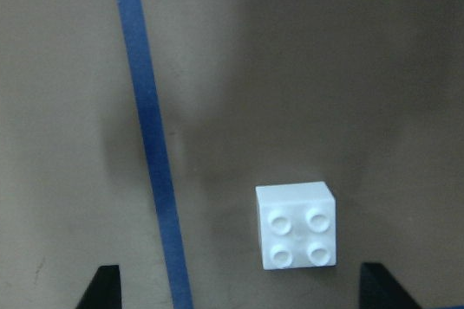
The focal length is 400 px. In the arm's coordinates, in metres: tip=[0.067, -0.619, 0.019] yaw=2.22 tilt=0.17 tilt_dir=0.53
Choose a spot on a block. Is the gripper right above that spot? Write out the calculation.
Block: at (296, 224)
Where the gripper would land: (239, 233)
Error right in the image: about 0.023 m
Error up in the image: about 0.014 m
Image right, in the arm's axes = (cos(yaw), sin(yaw)) = (cos(2.22), sin(2.22)) = (-0.605, 0.797)
Image up, in the arm's axes = (-sin(yaw), cos(yaw)) = (-0.797, -0.605)
Move = error right * image right + error up * image up = 0.023 * (-0.605, 0.797) + 0.014 * (-0.797, -0.605) = (-0.025, 0.010) m
Target = tip + move = (0.067, -0.619) + (-0.025, 0.010) = (0.042, -0.609) m
Distance to move = sqrt((-0.025)^2 + 0.010^2) = 0.027 m
Lined up (within 0.02 m)? 0.027 >= 0.02, so no
